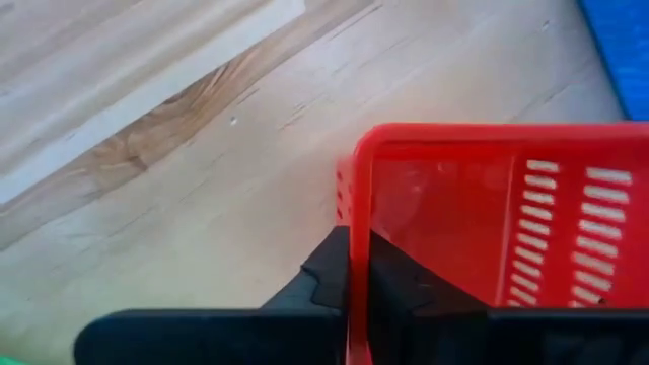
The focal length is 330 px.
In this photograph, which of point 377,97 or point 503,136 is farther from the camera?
point 377,97

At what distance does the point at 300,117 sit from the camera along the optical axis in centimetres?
12.7

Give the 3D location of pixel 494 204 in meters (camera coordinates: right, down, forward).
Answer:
(0.077, 0.009, 0.149)

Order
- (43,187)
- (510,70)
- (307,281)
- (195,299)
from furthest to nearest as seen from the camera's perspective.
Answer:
1. (510,70)
2. (195,299)
3. (43,187)
4. (307,281)

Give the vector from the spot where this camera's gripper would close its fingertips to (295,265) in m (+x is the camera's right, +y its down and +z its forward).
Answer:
(-0.023, 0.015, 0.029)

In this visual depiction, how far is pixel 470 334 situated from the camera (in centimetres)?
4.0

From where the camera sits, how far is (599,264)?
0.418 feet

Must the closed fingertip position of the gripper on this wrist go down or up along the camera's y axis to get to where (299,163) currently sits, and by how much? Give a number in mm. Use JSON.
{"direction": "up", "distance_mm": 28}

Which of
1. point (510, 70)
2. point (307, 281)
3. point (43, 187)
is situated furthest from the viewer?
point (510, 70)

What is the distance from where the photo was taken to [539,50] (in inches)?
6.15

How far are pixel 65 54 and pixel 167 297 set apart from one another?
0.090 m

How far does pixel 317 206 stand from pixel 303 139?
2.8 centimetres

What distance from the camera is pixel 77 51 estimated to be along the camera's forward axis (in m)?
0.102

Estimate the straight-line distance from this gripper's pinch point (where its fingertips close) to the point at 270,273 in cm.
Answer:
4.6

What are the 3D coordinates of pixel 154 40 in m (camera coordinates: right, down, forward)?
(-0.057, -0.048, 0.108)

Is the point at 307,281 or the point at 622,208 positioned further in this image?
the point at 622,208

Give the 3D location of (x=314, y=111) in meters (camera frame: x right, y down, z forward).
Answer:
(-0.005, -0.029, 0.129)

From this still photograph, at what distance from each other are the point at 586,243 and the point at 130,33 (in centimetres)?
18.5

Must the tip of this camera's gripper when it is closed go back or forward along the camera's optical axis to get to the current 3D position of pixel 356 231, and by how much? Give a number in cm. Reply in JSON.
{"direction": "back", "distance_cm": 3.1}

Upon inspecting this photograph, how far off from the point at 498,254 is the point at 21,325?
0.191 m

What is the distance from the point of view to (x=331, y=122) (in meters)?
0.131

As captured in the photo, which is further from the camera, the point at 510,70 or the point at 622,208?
the point at 510,70

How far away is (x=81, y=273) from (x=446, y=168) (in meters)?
0.146

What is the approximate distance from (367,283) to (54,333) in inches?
4.53

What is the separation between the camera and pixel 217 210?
125mm

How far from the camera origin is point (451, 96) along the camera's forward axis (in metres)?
0.146

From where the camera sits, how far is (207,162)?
0.120 metres
